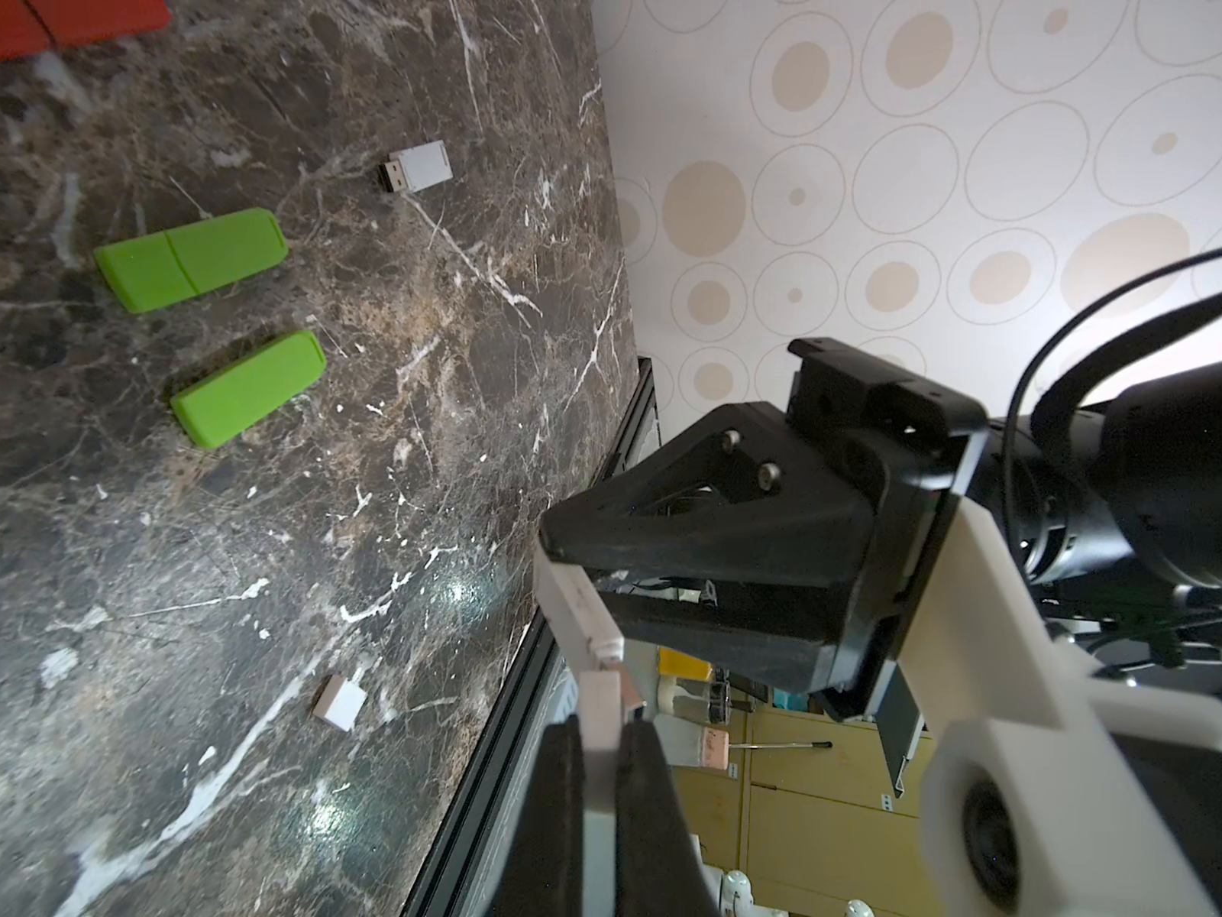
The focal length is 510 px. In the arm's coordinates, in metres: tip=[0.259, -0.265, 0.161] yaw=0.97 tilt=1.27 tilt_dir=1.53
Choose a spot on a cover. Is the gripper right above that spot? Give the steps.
Cover: at (599, 709)
Where the gripper would land: (596, 749)
Error right in the picture ≈ -0.003 m
Error up in the picture ≈ 0.008 m
Picture right, in the arm's axes = (cos(yaw), sin(yaw)) = (cos(0.97), sin(0.97)) = (0.565, 0.825)
Picture up, in the arm's axes = (-sin(yaw), cos(yaw)) = (-0.825, 0.565)
Move = error right * picture right + error up * picture up = -0.003 * (0.565, 0.825) + 0.008 * (-0.825, 0.565) = (-0.008, 0.002) m
New position = tip + move = (0.259, -0.265) + (-0.008, 0.002) = (0.251, -0.263) m
Length of the move = sqrt((-0.008)^2 + 0.002^2) = 0.008 m
Lined up (within 0.02 m)? 0.008 < 0.02, so yes
